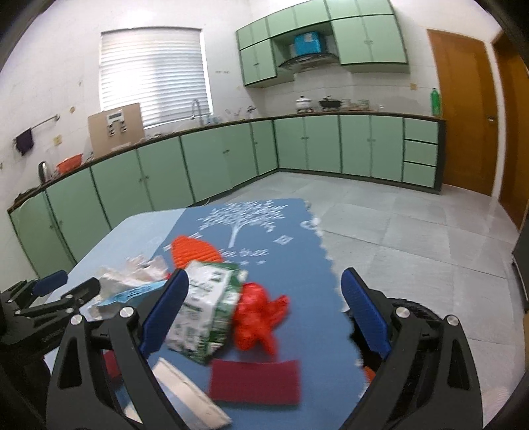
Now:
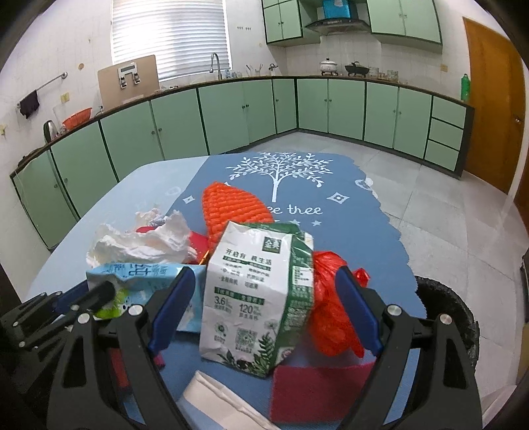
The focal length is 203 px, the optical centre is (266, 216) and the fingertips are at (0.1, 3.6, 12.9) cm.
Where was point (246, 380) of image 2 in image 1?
[194, 366]
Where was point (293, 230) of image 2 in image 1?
[233, 267]
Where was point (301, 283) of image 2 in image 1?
[228, 302]
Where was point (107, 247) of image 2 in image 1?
[108, 281]
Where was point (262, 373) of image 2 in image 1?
[201, 360]
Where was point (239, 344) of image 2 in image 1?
[186, 336]
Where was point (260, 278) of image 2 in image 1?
[201, 296]
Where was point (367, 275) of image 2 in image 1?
[288, 300]
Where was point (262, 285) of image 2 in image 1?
[202, 300]
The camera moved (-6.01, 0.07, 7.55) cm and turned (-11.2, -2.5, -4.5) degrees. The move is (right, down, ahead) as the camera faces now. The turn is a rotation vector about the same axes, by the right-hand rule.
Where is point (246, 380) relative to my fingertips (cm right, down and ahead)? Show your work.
In image 1: (194, 366)
Lens distortion: too large to triangulate
Depth ≈ 11.2 cm
Right of the camera ≈ -1.4 cm
Down from the camera ≈ 12.1 cm
Offset = (right, down, depth) - fingertips = (-1.4, 12.1, 11.2) - (0.1, 3.6, 12.9) = (-1.5, 8.5, -1.7) cm
Would closing now pinch that exact spot? no
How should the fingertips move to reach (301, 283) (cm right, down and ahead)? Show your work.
In image 1: (228, 302)
Lens distortion: too large to triangulate
Depth ≈ 12.7 cm
Right of the camera ≈ 2.3 cm
Down from the camera ≈ 4.4 cm
Offset = (right, down, depth) - fingertips = (2.3, 4.4, 12.7) - (0.1, 3.6, 12.9) = (2.2, 0.8, -0.2) cm
Would closing now pinch that exact spot? maybe
